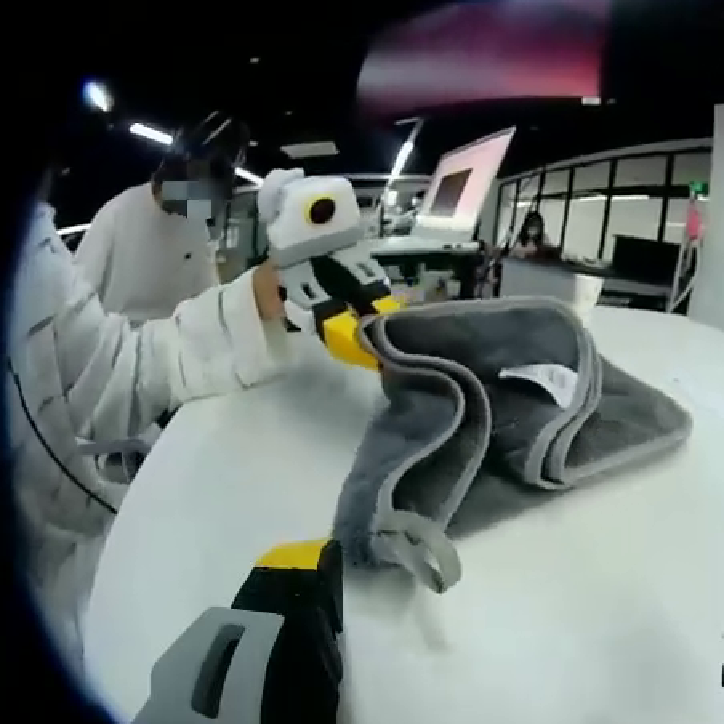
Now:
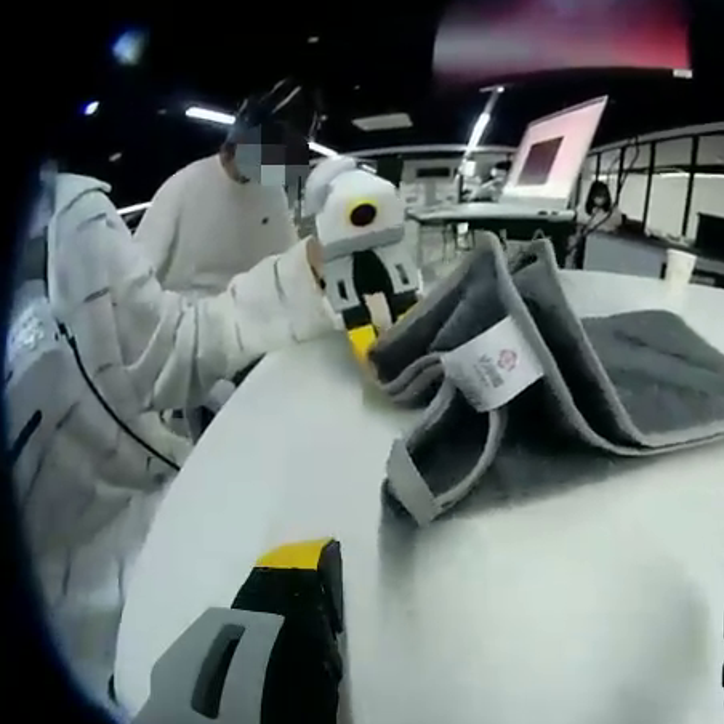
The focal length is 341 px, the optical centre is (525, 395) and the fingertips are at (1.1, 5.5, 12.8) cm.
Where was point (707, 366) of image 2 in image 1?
[617, 391]
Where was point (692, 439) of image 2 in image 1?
[604, 470]
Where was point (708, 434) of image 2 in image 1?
[620, 462]
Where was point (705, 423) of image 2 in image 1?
[618, 451]
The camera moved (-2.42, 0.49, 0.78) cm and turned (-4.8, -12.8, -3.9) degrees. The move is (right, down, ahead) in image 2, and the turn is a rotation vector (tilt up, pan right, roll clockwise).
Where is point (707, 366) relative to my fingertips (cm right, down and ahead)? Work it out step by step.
Same point in image 1: (617, 391)
Lens distortion: too large to triangulate
Depth ≈ 25.7 cm
Right of the camera ≈ 15.3 cm
Down from the camera ≈ -2.4 cm
Offset = (right, down, depth) - fingertips = (15.3, -2.4, 25.7) - (1.1, 5.5, 12.8) = (14.2, -7.9, 12.9) cm
Is that point where the fingertips would close? no
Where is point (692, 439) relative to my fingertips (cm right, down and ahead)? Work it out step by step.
Same point in image 1: (604, 470)
Lens distortion: too large to triangulate
Depth ≈ 18.4 cm
Right of the camera ≈ 10.0 cm
Down from the camera ≈ 2.7 cm
Offset = (right, down, depth) - fingertips = (10.0, 2.7, 18.4) - (1.1, 5.5, 12.8) = (8.9, -2.8, 5.6) cm
Is that point where the fingertips would close? no
